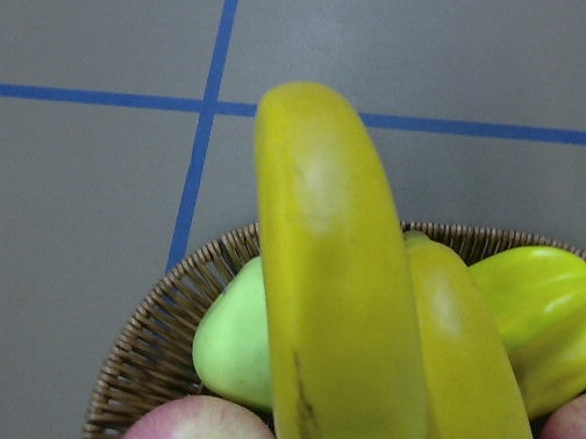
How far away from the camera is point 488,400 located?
16.5cm

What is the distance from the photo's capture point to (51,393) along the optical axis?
1.032 feet

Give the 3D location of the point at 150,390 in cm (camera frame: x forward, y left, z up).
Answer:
(28.8, 7.5, -9.1)

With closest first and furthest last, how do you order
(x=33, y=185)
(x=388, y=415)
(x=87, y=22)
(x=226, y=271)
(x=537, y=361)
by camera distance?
1. (x=388, y=415)
2. (x=537, y=361)
3. (x=226, y=271)
4. (x=33, y=185)
5. (x=87, y=22)

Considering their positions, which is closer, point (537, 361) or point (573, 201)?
point (537, 361)

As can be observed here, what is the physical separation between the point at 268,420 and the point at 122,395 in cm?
7.9

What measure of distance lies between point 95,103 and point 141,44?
56mm

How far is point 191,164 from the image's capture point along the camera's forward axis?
358 mm

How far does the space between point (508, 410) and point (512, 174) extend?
0.679 feet

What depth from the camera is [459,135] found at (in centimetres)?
35.2

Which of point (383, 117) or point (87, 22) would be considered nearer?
point (383, 117)

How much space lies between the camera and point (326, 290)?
0.13 m

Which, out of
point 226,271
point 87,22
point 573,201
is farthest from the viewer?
point 87,22

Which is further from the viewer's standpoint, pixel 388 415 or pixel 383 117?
pixel 383 117

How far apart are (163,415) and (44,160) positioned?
21.2 cm

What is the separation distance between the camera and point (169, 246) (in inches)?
13.39

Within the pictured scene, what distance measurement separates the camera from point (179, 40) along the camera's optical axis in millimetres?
392

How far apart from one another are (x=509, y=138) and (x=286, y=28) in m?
0.18

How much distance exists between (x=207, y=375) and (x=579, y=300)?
6.67 inches

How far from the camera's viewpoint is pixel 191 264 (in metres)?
0.29

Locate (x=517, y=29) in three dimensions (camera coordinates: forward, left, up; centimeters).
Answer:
(37.6, -16.1, 13.6)

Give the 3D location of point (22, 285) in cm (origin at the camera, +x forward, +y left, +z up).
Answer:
(33.8, 16.7, -4.1)

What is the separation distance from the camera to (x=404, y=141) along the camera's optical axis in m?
0.35
